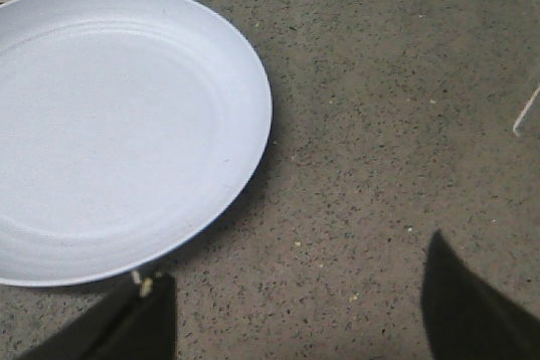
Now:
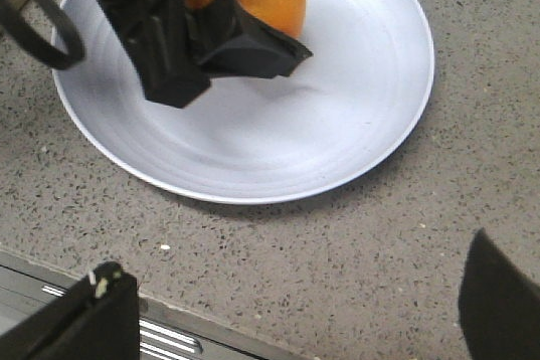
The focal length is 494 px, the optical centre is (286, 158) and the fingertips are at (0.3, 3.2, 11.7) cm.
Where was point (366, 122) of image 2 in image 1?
[223, 160]
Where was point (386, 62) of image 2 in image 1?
[232, 99]
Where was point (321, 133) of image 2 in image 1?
[182, 183]
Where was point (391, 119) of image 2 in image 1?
[245, 151]
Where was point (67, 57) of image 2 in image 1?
out of view
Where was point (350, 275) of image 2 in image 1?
[237, 312]
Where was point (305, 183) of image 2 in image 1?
[172, 236]
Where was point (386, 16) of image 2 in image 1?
[222, 56]
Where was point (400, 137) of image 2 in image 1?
[254, 165]
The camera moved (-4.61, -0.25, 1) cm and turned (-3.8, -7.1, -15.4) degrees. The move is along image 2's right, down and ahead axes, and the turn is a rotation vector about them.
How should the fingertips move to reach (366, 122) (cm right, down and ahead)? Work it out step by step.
In image 1: (223, 160)
Lens distortion: small
Without the rotation = (223, 160) rotated by (3.8, 7.1, 15.4) degrees = (290, 119)
Parallax in x = 290 - 366 = -76 px
Pixels from centre = 290 - 286 = 4 px
Depth = (focal length * move right - pixels from centre * move ahead) / parallax = (494 * (-4.61) - 4 * 1) / (-76) = (-2277.34 - 4) / (-76) = -2281.34 / (-76) = 30.0 cm
Right of the camera = (x - centre x) * depth / focal length = (366 - 286) * 30.0 / 494 = 4.9 cm
Down from the camera = (y - centre y) * depth / focal length = (122 - 158) * 30.0 / 494 = -2.2 cm
From the fingertips = (right, down, depth) - fingertips = (4.9, -2.2, 30.0) - (0.3, 3.2, 11.7) = (4.6, -5.4, 18.3) cm
If I closed now, would that point be between the fingertips? no
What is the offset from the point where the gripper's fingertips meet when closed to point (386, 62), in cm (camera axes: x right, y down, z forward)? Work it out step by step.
In image 1: (232, 99)
Lens distortion: small
Without the rotation = (232, 99) rotated by (3.8, 7.1, 15.4) degrees = (315, 62)
Parallax in x = 315 - 386 = -71 px
Pixels from centre = 315 - 286 = 29 px
Depth = (focal length * move right - pixels from centre * move ahead) / parallax = (494 * (-4.61) - 29 * 1) / (-71) = (-2277.34 - 29) / (-71) = -2306.34 / (-71) = 32.5 cm
Right of the camera = (x - centre x) * depth / focal length = (386 - 286) * 32.5 / 494 = 6.6 cm
Down from the camera = (y - centre y) * depth / focal length = (62 - 158) * 32.5 / 494 = -6.3 cm
From the fingertips = (right, down, depth) - fingertips = (6.6, -6.3, 32.5) - (0.3, 3.2, 11.7) = (6.3, -9.5, 20.8) cm
If I closed now, would that point be between the fingertips? no
